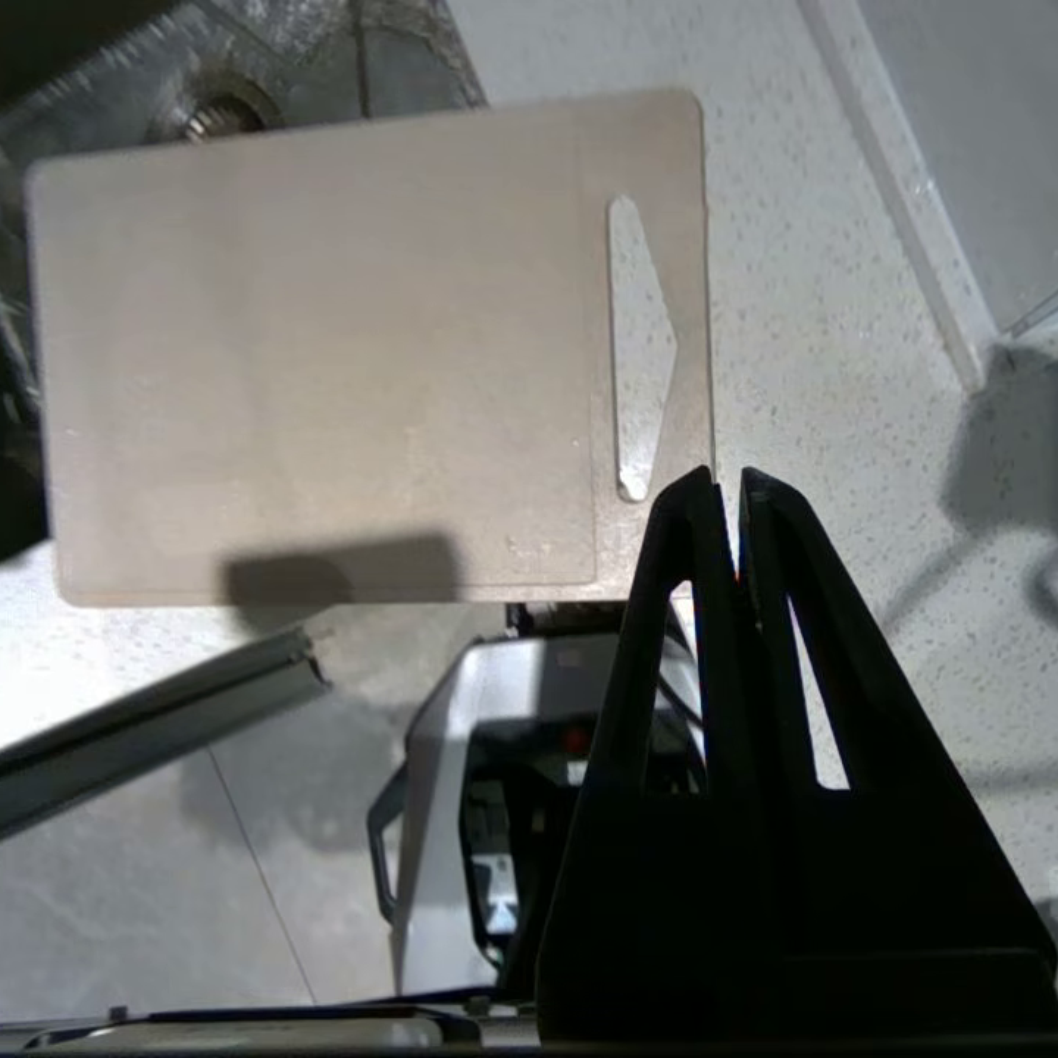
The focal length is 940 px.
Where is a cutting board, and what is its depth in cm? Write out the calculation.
Pixel: (326, 288)
Edge pixels: (361, 124), (396, 599)
Size in the image = √((396 − 361)² + (599 − 124)²) = 476 px
True size ≈ 25.2 cm
Depth = focal length × true size ÷ size in the image = 940 × 25.2 ÷ 476 = 49.8 cm
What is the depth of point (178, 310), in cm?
51.7
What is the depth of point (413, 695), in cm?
150.9
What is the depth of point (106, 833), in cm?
167.1
